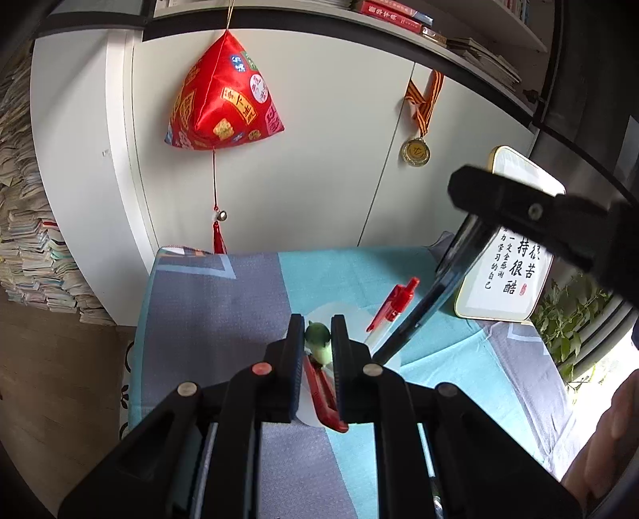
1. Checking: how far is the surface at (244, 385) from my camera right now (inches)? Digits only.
2.7
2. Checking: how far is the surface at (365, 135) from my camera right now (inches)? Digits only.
17.2
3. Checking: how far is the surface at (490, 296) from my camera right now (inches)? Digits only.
11.3
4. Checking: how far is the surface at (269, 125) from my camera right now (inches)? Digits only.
13.5
